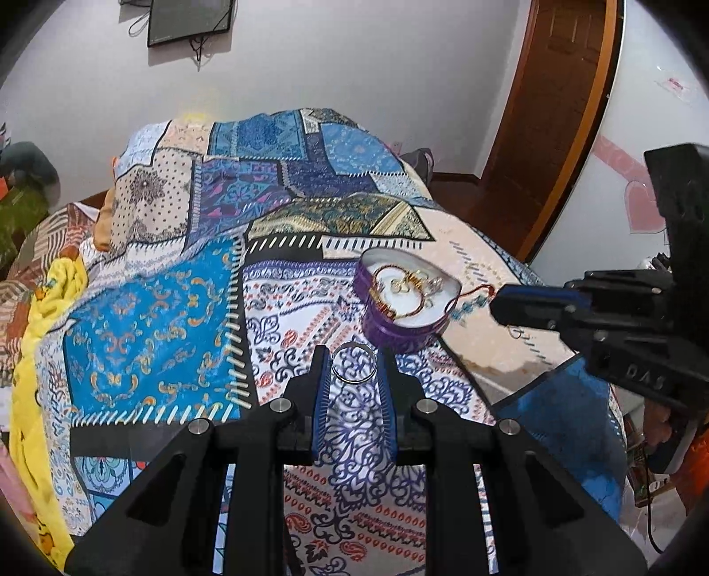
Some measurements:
Point to a purple heart-shaped tin, then give the depth in centimeters.

column 401, row 326, 20 centimeters

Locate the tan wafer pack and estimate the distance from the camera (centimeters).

not visible

Figure out whether the surface at column 234, row 325 or the surface at column 371, row 60 is nearer the camera.

the surface at column 234, row 325

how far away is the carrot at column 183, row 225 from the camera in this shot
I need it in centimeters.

can't see any carrot

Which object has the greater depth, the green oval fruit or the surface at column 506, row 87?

not visible

Which is more close to camera, the patterned bedspread at column 177, row 310 or the surface at column 379, row 184?

the patterned bedspread at column 177, row 310

What's the distance to the surface at column 471, row 293 from the camera position? I need it in centimeters.

29 centimeters

